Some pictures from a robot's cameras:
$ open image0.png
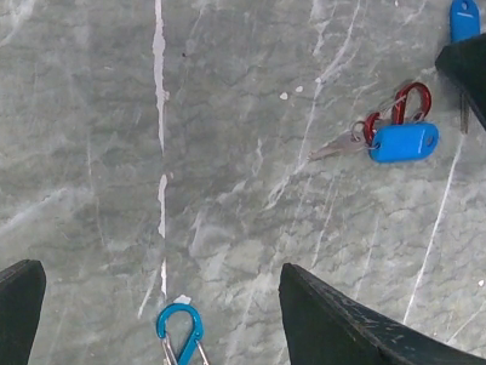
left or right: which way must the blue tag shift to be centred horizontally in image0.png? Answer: left
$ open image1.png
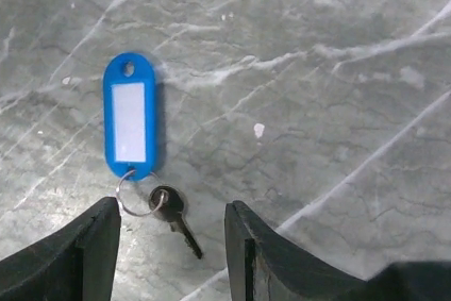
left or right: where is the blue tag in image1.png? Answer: left
